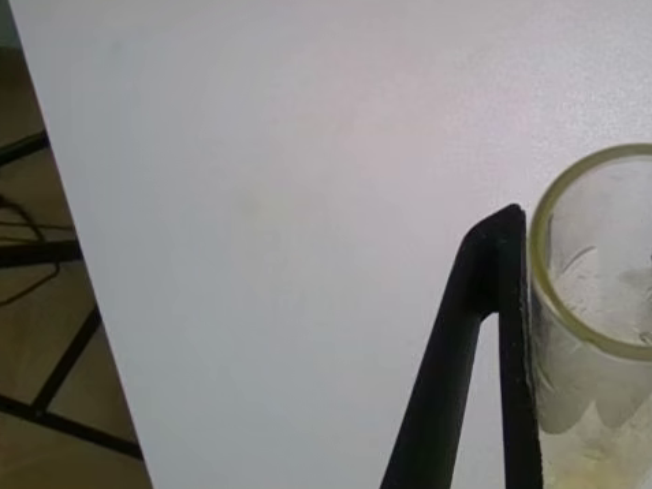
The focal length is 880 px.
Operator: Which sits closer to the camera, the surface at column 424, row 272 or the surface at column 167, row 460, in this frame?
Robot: the surface at column 424, row 272
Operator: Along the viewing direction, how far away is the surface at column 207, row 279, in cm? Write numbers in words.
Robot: forty-one centimetres
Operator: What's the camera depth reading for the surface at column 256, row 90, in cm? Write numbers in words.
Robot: thirty-eight centimetres
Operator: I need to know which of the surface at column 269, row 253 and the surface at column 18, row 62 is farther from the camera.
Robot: the surface at column 18, row 62
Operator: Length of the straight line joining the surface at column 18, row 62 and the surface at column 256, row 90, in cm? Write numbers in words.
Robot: one hundred sixty-nine centimetres
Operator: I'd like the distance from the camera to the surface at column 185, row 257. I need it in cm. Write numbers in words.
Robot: forty-two centimetres
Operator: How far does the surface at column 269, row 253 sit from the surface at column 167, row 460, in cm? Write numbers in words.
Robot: thirteen centimetres
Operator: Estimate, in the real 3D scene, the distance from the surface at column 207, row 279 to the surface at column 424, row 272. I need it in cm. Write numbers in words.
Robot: twelve centimetres
